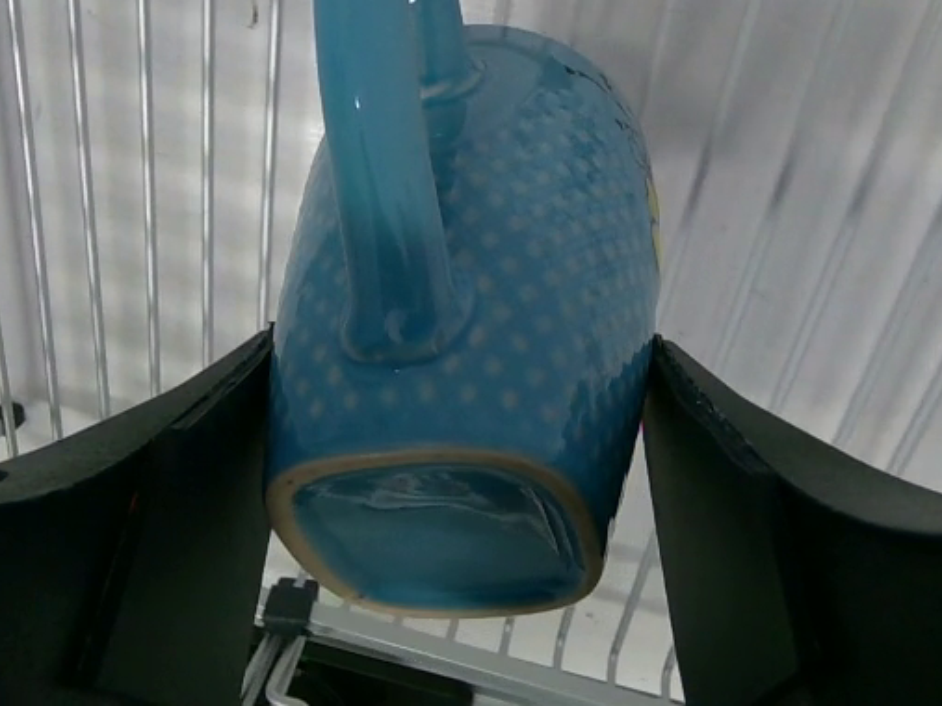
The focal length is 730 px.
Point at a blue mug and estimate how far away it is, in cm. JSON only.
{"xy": [472, 277], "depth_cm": 10.9}
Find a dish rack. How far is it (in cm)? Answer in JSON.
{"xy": [868, 112], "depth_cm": 25.2}
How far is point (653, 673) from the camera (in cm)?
37.8
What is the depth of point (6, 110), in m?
0.309
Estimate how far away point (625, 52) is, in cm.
25.8
